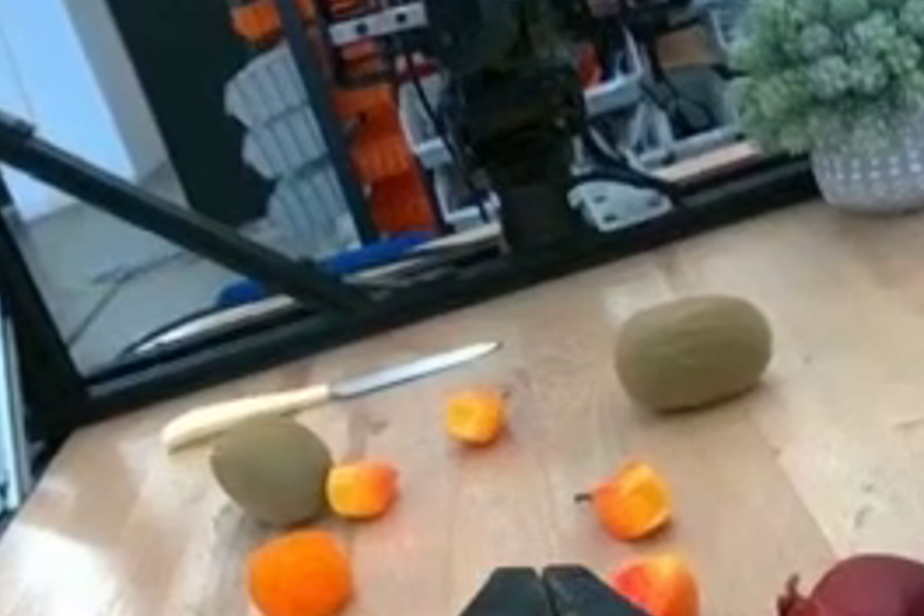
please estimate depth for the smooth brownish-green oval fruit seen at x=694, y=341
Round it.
51 cm.
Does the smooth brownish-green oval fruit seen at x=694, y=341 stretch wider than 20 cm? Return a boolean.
False
